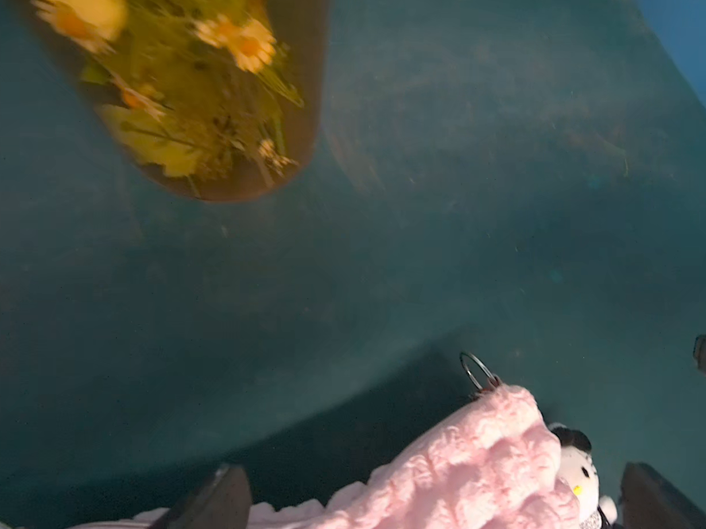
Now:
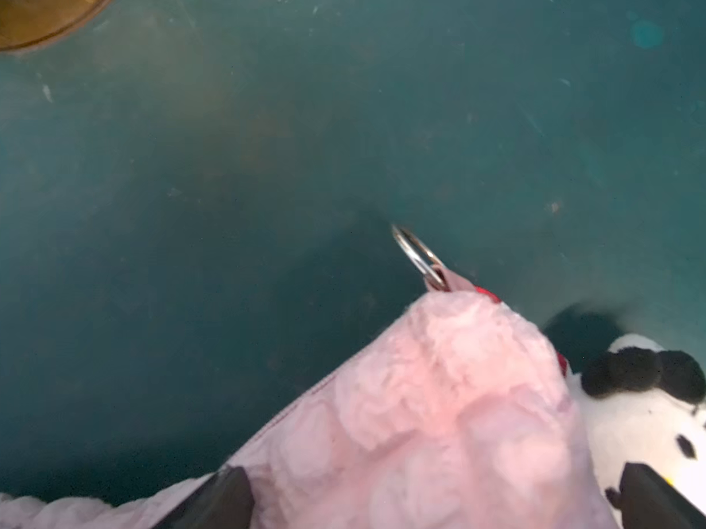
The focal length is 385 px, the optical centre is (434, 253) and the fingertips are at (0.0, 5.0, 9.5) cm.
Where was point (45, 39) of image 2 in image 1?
[228, 200]
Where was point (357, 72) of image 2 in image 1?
[422, 263]
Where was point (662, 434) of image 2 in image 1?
[576, 466]
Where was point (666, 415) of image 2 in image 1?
[576, 457]
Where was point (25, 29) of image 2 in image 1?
[219, 192]
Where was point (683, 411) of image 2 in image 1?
[583, 456]
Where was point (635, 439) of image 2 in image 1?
[564, 466]
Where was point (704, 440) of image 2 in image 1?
[591, 471]
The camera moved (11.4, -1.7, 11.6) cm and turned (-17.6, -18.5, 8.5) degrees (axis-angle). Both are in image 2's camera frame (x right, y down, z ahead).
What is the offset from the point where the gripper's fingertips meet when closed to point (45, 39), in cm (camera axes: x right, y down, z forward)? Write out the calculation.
Match in image 1: (228, 200)
Lens distortion: small
Corrected for the turn = (228, 200) rotated by (17.6, 18.5, -8.5) degrees = (346, 106)
Parallax in x = 346 - 45 = 301 px
Pixels from centre = 346 - 434 = -88 px
Depth = (focal length × move right - pixels from centre × move ahead) / parallax = (385 × 11.4 - (-88) × 11.6) / 301 = (4389 - (-1020.8)) / 301 = 5409.8 / 301 = 18.0 cm
Right of the camera ≈ -18.2 cm
Down from the camera ≈ -9.4 cm
Offset = (right, down, depth) - fingertips = (-18.2, -9.4, 18.0) - (0.0, 5.0, 9.5) = (-18.2, -14.4, 8.5) cm
Between the fingers? no
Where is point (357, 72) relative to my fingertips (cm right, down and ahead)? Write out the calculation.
Match in image 1: (422, 263)
Lens distortion: small
Corrected for the turn = (422, 263) rotated by (17.6, 18.5, -8.5) degrees = (545, 131)
Parallax in x = 545 - 357 = 188 px
Pixels from centre = 545 - 434 = 111 px
Depth = (focal length × move right - pixels from centre × move ahead) / parallax = (385 × 11.4 - 111 × 11.6) / 188 = (4389 - 1287.6) / 188 = 3101.4 / 188 = 16.5 cm
Right of the camera ≈ -3.3 cm
Down from the camera ≈ -7.3 cm
Offset = (right, down, depth) - fingertips = (-3.3, -7.3, 16.5) - (0.0, 5.0, 9.5) = (-3.3, -12.3, 7.0) cm
Between the fingers? no
